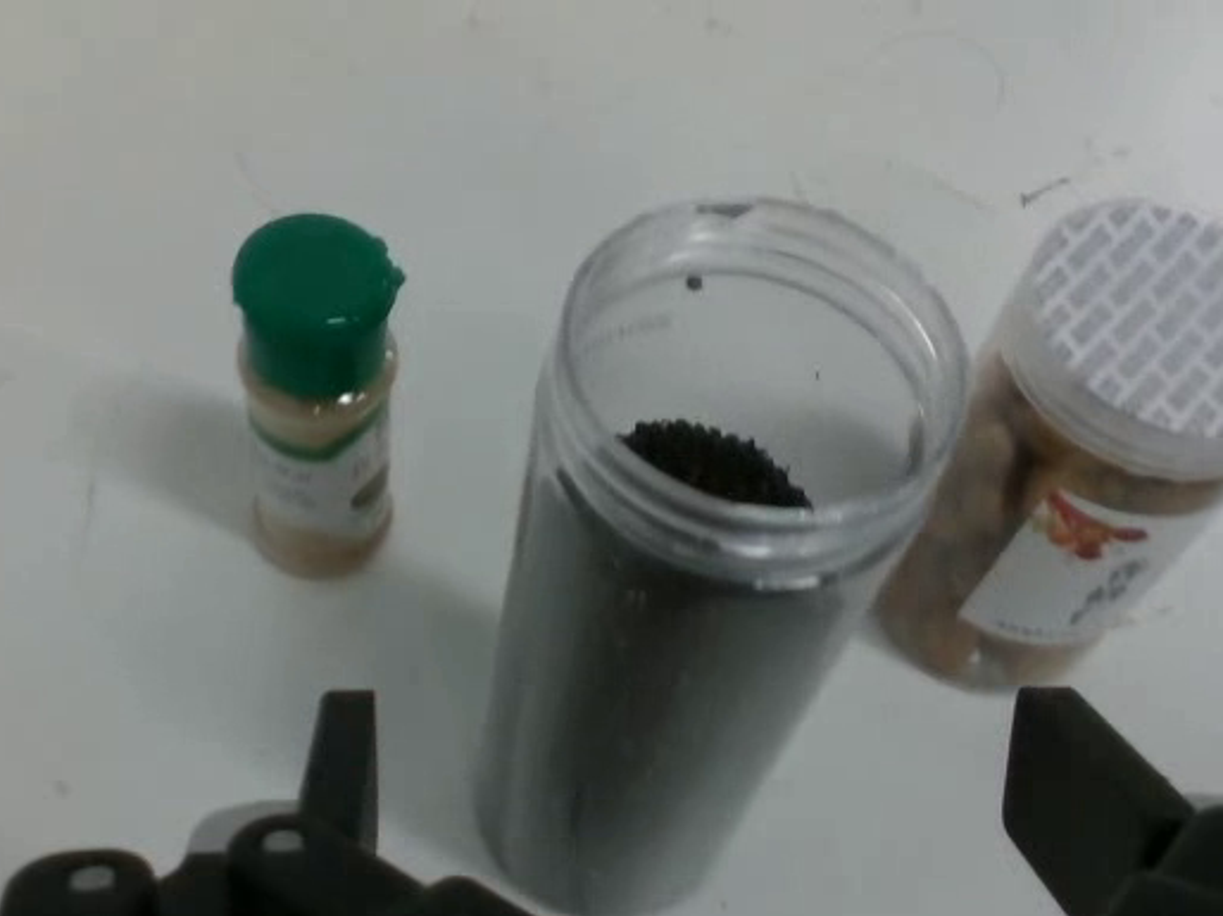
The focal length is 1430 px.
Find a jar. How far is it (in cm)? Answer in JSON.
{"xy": [315, 284], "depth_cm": 31.6}
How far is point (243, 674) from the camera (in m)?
0.378
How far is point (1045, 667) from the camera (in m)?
0.372
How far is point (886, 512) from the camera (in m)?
0.209
